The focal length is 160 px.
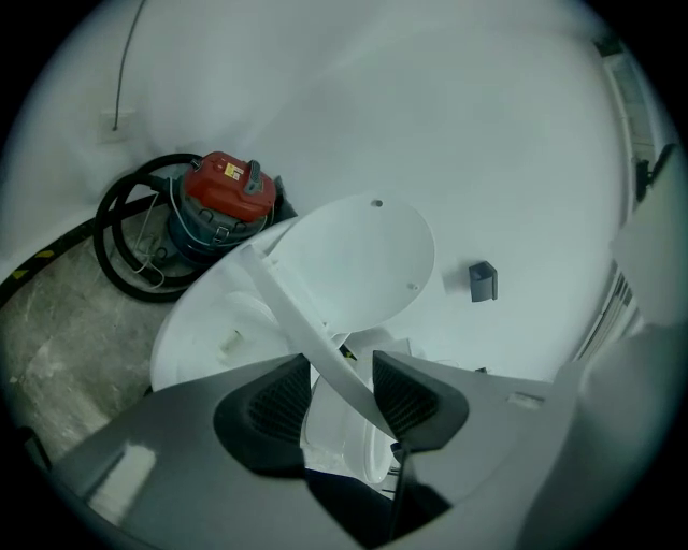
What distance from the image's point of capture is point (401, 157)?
1.754 ft

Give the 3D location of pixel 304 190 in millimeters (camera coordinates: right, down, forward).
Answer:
(-177, -378, 670)

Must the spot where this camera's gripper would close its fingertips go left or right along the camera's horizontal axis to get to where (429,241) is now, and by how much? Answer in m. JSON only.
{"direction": "right", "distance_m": 0.212}

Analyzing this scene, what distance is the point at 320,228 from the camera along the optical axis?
1.237 feet

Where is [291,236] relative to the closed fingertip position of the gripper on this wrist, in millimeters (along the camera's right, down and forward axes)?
(-137, -146, 273)

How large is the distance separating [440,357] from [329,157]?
4.832 feet

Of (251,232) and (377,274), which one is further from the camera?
(251,232)

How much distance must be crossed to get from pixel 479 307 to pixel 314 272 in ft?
3.23

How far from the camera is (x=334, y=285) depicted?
0.45 m

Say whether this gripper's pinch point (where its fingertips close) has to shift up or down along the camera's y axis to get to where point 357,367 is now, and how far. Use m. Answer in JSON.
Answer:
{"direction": "down", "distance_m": 0.483}

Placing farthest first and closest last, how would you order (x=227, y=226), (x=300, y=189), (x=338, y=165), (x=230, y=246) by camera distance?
1. (x=300, y=189)
2. (x=338, y=165)
3. (x=230, y=246)
4. (x=227, y=226)

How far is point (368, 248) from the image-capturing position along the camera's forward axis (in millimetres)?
405

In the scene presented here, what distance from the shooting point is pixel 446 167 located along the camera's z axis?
1.681ft

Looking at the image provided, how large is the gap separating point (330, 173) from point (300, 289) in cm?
50.2

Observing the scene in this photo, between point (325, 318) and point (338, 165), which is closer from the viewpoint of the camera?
point (325, 318)

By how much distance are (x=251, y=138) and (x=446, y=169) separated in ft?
2.85

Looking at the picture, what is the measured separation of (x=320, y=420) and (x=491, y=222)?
1288 millimetres

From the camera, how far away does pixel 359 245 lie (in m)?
0.40

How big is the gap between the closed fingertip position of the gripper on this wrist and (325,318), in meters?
0.40

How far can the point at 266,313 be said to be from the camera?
45.3 centimetres

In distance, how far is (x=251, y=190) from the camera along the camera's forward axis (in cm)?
40.5

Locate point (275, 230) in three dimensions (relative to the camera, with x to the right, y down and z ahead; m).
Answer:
(-0.168, -0.108, 0.373)

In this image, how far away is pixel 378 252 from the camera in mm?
410

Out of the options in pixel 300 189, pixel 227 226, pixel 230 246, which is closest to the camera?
pixel 227 226

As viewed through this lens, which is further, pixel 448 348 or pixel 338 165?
pixel 448 348

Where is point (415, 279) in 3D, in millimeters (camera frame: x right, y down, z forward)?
(200, 15, 435)

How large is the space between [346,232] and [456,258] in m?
0.62
